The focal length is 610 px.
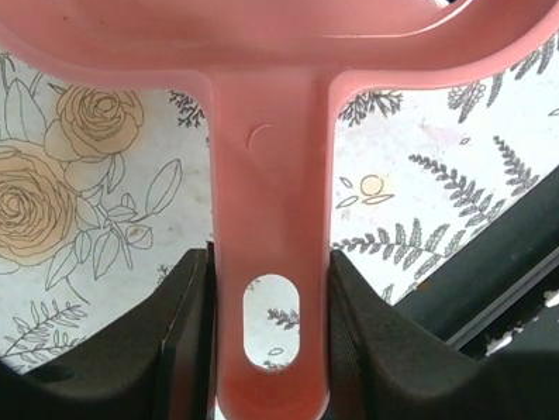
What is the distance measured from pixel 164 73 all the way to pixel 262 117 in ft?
0.075

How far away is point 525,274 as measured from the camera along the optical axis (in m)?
0.214

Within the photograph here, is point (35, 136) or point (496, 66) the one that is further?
point (35, 136)

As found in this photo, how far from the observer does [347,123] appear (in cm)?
19.3

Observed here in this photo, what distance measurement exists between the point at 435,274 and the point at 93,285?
11.7 cm

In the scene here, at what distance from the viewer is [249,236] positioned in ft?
0.426

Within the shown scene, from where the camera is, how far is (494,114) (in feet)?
0.638

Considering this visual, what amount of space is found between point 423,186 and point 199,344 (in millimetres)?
121

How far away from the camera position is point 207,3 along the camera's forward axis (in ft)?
0.497

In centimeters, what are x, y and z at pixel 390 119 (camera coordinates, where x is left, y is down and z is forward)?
(-3.6, -2.9, 19.3)

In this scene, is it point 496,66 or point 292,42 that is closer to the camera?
point 496,66

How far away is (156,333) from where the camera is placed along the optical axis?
0.091 m

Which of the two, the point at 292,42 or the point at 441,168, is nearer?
the point at 292,42

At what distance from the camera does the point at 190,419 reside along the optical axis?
0.297ft

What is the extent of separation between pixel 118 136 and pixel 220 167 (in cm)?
7.6

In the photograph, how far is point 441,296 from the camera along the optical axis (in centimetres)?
21.5

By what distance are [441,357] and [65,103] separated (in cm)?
14.9

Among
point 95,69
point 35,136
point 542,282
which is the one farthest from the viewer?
point 542,282

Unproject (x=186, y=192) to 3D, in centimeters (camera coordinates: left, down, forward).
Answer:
(3.0, -0.6, 19.8)

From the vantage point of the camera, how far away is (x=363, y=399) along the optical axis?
0.071 metres

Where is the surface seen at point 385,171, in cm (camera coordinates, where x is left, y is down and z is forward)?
(-3.5, -1.3, 19.9)

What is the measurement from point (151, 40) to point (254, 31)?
1.03 inches

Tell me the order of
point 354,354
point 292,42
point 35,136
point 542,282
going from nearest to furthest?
point 354,354 → point 292,42 → point 35,136 → point 542,282
